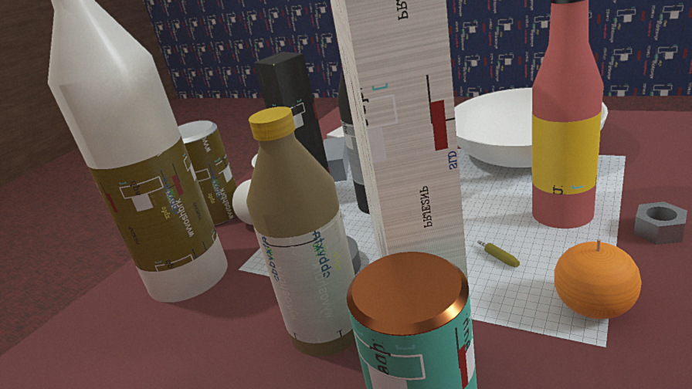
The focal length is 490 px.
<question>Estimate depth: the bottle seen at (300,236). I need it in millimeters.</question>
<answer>About 351 mm.</answer>
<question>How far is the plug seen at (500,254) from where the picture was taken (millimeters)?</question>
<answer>About 466 mm.</answer>
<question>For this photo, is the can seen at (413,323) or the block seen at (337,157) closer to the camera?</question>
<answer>The can.</answer>
